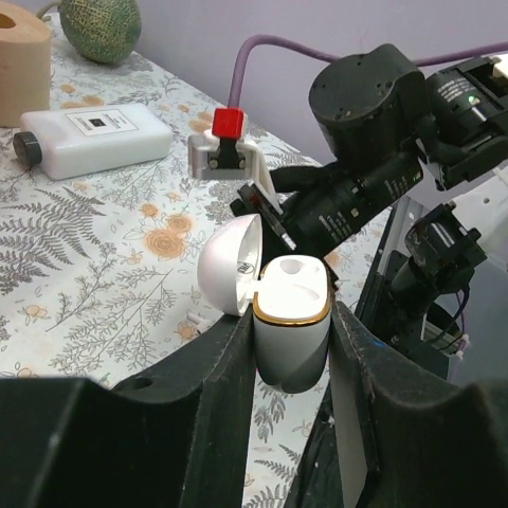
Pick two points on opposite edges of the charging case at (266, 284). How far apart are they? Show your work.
True span ≈ 5.1 cm
Edges: (224, 224), (324, 365)
Apparent span = sqrt((324 - 224)^2 + (365 - 224)^2) = 173 px
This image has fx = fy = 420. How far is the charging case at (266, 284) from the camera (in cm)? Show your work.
Depth = focal length * true span / apparent span = 420 * 5.1 / 173 = 12.4 cm
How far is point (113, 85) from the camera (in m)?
0.656
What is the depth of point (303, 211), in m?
0.315
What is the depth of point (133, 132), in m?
0.517
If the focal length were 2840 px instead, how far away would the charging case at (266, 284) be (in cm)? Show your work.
Depth = focal length * true span / apparent span = 2840 * 5.1 / 173 = 83.7 cm
